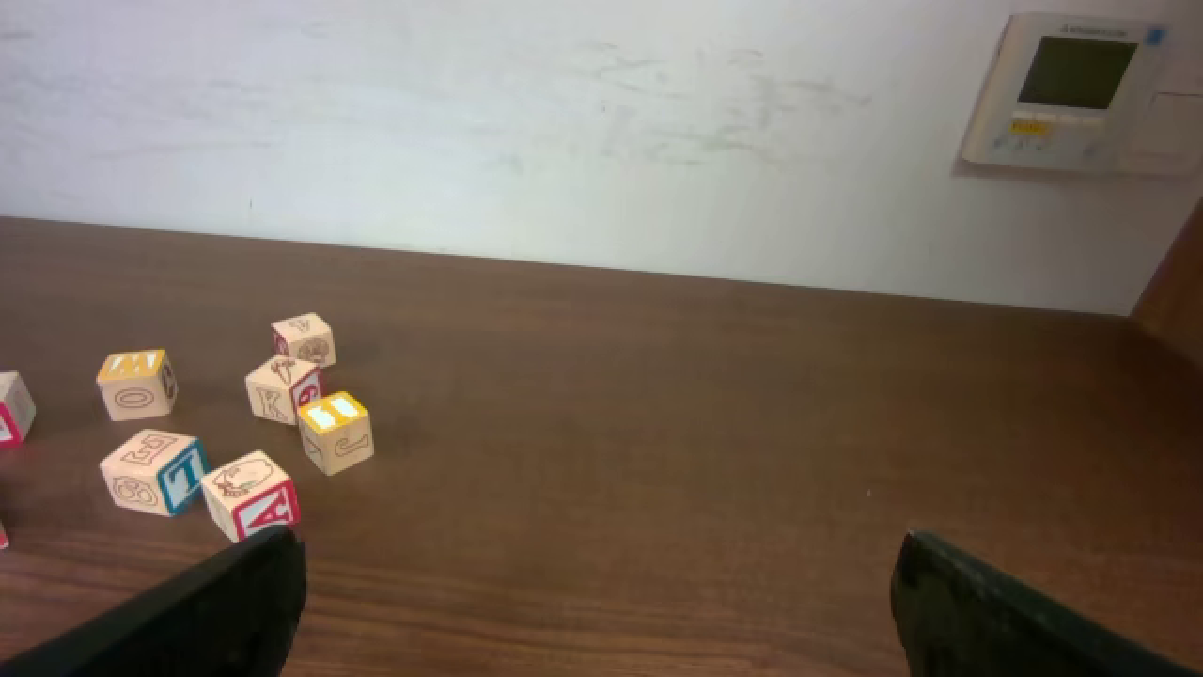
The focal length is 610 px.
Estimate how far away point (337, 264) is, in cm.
60.2
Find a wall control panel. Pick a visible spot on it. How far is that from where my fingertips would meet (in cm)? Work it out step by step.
Where the fingertips would meet: at (594, 560), depth ≈ 9.5 cm
Wall control panel: at (1076, 94), depth ≈ 53.0 cm
Forward = object depth - fingertip depth = 53.0 - 9.5 = 43.5 cm
Right of the fingertips ≈ 42.2 cm
Down from the fingertips ≈ -24.7 cm
Total distance = sqrt(forward^2 + right^2 + down^2) = sqrt(43.5^2 + 42.2^2 + (-24.7)^2) = 65.4 cm
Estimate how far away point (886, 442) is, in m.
0.42
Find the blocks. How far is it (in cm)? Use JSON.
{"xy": [254, 497], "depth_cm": 28.9}
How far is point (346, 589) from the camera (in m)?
0.28
